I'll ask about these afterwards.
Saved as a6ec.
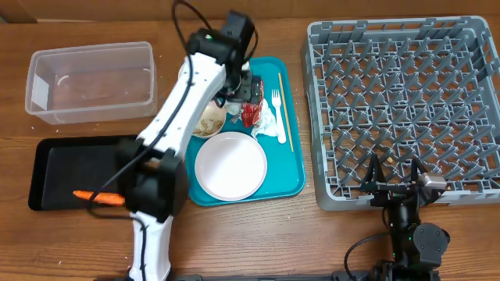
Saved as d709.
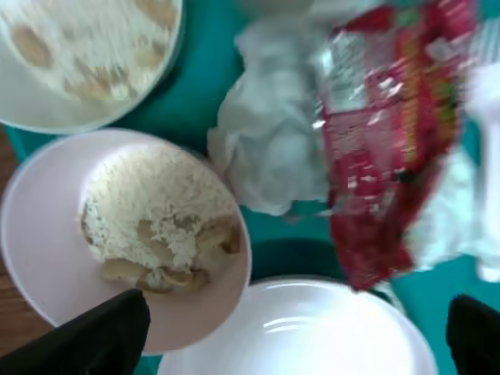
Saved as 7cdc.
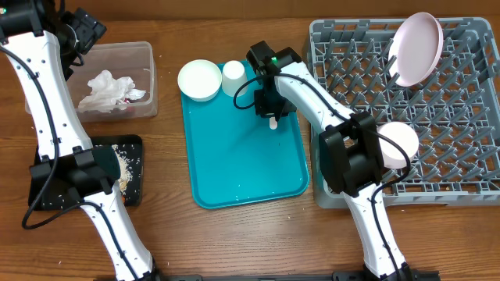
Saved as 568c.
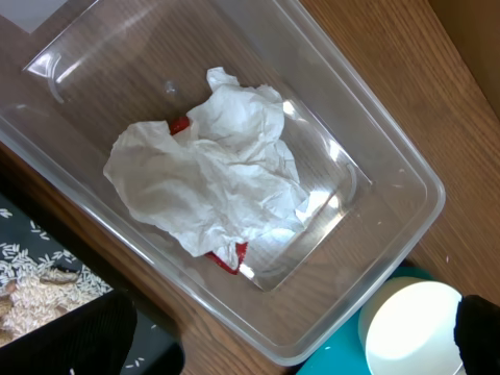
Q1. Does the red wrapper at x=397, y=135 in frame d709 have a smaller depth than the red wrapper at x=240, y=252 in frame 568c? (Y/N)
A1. Y

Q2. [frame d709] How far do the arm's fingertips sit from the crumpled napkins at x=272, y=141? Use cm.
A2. ~10.5 cm

